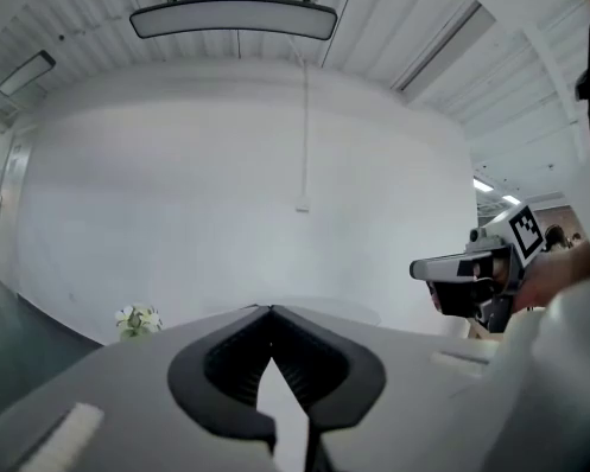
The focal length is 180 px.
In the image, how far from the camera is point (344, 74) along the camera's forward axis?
123.9 centimetres

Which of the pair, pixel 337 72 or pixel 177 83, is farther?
pixel 337 72

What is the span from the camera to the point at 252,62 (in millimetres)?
1070

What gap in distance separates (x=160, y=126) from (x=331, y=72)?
1.486 metres

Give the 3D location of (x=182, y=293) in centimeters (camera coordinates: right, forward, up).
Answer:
(-69.5, 97.5, -37.6)

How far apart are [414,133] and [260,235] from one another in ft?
5.407

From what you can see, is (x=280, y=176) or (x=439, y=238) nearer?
(x=280, y=176)

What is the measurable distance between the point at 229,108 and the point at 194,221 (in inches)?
33.31

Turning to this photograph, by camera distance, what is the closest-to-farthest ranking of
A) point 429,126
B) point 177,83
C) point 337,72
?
1. point 177,83
2. point 337,72
3. point 429,126

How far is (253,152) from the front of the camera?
107.5 centimetres

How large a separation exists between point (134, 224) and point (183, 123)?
0.785 m

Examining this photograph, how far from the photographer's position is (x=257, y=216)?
107.6cm

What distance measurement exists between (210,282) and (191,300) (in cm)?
17.6

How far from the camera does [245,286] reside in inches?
41.50

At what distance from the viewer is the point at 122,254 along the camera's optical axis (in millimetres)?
888

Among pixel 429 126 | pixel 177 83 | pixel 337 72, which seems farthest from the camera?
pixel 429 126

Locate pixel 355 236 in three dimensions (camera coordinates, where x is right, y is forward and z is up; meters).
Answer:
(0.411, 1.203, -0.007)

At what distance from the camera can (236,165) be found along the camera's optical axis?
1053 millimetres

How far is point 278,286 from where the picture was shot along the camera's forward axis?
1.094m

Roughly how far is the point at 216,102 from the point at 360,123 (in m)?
1.117

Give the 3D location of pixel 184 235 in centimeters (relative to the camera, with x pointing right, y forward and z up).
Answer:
(-67.9, 98.4, -0.5)

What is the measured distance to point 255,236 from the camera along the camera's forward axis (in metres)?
1.073
